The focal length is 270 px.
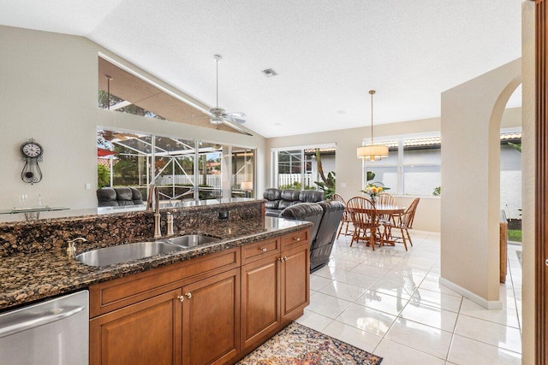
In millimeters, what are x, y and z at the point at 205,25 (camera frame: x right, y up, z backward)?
(-1018, 2327, -3939)

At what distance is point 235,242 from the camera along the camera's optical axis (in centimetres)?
175

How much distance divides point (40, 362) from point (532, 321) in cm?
225

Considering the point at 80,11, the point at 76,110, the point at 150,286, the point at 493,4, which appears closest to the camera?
the point at 150,286

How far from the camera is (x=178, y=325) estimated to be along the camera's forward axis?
1443 mm

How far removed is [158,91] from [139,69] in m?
0.61

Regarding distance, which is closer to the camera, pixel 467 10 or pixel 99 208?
pixel 99 208

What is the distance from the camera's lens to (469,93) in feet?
9.27

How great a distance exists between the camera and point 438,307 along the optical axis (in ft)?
8.85

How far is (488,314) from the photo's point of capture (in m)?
2.52

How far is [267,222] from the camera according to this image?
2502 mm

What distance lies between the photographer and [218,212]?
2529mm

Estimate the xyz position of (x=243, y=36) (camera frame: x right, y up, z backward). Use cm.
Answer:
(-46, 222, -404)

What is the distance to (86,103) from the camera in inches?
198

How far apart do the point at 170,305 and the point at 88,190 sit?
4.76 meters

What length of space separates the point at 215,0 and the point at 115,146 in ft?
12.8

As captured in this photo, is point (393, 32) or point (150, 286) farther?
point (393, 32)

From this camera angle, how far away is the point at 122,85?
225 inches

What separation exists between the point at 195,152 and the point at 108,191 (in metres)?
2.31

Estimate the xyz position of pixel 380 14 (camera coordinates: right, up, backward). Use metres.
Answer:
(1.28, 2.02, -3.19)

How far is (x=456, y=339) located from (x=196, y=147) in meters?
6.42

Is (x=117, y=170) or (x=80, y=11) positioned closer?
(x=80, y=11)

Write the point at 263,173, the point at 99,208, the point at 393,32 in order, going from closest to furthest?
the point at 99,208 < the point at 393,32 < the point at 263,173
